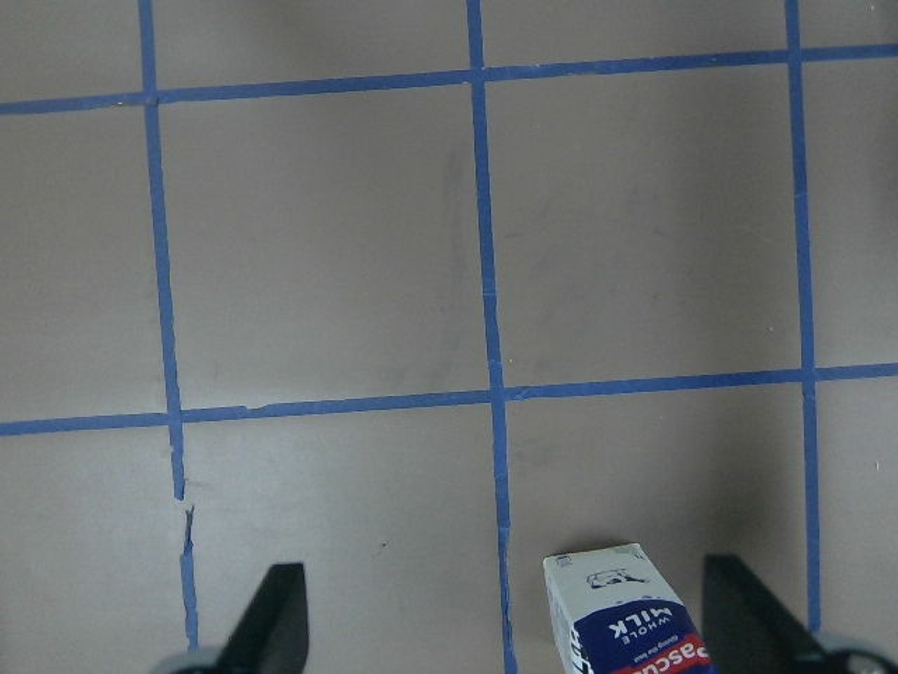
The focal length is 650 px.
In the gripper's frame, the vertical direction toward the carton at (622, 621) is down.
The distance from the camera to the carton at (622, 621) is 37.6 cm.
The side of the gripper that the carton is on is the right.
